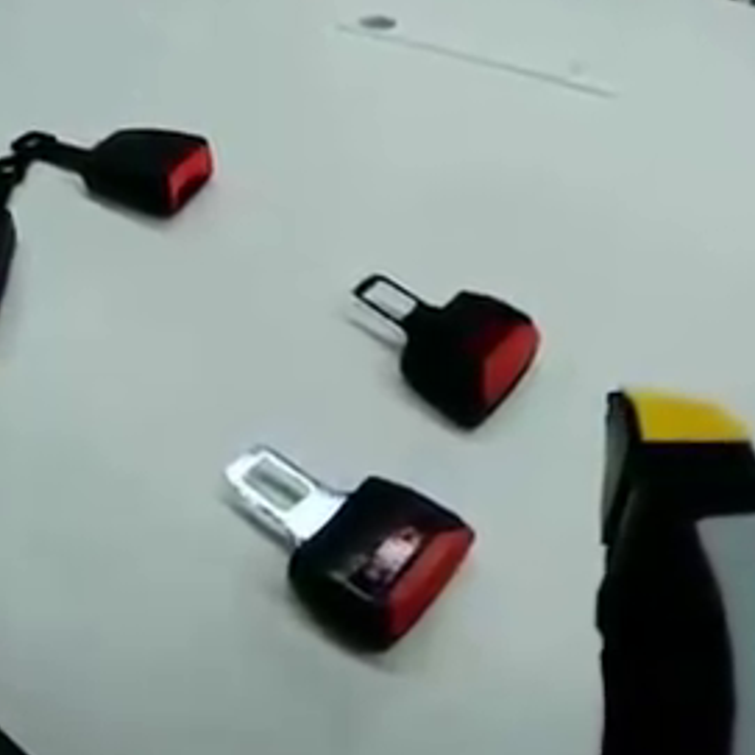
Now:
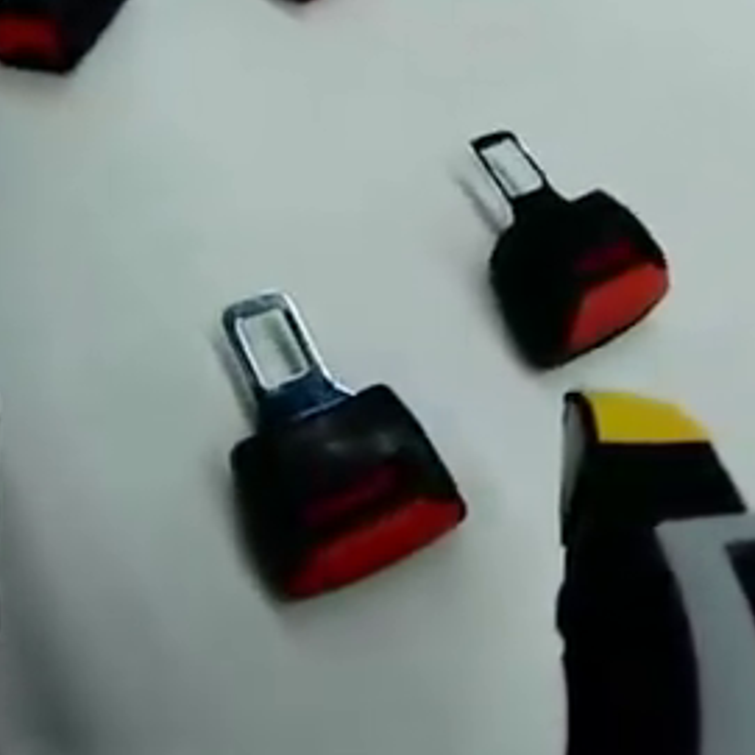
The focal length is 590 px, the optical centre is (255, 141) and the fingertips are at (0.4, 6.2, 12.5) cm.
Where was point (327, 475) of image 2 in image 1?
[369, 552]
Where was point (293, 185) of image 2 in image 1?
[225, 363]
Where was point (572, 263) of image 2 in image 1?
[464, 347]
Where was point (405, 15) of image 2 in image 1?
[257, 206]
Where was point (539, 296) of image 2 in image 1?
[447, 380]
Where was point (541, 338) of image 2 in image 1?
[464, 406]
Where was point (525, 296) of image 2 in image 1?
[436, 383]
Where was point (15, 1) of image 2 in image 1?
out of view
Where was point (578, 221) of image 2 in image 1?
[454, 319]
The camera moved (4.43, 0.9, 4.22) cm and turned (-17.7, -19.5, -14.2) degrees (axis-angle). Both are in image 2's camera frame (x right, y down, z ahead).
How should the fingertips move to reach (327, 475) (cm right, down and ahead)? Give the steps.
In image 1: (369, 552)
Lens distortion: too large to triangulate
Depth ≈ 11.9 cm
Right of the camera ≈ 1.6 cm
Down from the camera ≈ 7.7 cm
From the fingertips = (right, down, depth) - fingertips = (1.6, 7.7, 11.9) - (0.4, 6.2, 12.5) = (1.2, 1.5, -0.6) cm
Between the fingers? maybe
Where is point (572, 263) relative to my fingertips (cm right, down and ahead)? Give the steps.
In image 1: (464, 347)
Lens distortion: too large to triangulate
Depth ≈ 15.0 cm
Right of the camera ≈ 9.1 cm
Down from the camera ≈ 3.5 cm
From the fingertips = (right, down, depth) - fingertips = (9.1, 3.5, 15.0) - (0.4, 6.2, 12.5) = (8.7, -2.7, 2.5) cm
Between the fingers? no
